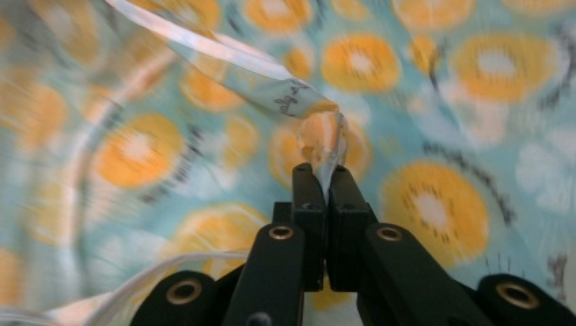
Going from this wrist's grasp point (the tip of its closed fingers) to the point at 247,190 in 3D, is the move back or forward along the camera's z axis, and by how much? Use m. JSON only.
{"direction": "forward", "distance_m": 0.034}

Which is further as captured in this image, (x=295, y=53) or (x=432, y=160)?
(x=295, y=53)

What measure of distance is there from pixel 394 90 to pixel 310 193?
0.110m

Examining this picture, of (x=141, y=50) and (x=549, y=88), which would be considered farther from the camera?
(x=141, y=50)

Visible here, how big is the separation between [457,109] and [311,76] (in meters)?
0.081

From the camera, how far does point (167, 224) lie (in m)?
0.142

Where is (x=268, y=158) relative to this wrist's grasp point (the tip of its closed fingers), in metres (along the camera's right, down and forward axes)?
(-0.019, -0.009, 0.042)

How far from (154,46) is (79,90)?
0.181ft

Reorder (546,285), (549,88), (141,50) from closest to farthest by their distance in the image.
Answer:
(546,285), (549,88), (141,50)

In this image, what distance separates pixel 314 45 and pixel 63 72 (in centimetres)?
16.9

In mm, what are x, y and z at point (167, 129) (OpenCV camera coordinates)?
(-68, -19, 167)

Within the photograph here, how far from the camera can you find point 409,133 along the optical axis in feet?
0.501

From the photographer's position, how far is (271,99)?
133 millimetres

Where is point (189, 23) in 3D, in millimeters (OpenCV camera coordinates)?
(-70, -99, 209)

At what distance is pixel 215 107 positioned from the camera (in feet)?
0.563

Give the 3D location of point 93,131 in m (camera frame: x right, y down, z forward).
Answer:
(-0.114, -0.019, 0.172)

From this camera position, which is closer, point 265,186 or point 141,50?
point 265,186

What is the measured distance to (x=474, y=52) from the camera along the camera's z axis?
165 millimetres

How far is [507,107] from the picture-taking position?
148 mm

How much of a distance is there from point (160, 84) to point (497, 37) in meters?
0.199

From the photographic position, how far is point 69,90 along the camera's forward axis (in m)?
0.190

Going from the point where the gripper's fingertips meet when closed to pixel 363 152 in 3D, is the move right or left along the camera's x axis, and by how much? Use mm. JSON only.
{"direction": "right", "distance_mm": 30}

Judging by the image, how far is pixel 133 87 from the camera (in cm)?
18.4

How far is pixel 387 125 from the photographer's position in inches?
6.15

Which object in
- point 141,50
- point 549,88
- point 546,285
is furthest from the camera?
point 141,50

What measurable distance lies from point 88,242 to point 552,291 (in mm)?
200

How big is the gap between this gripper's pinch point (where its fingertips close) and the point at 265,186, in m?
0.040
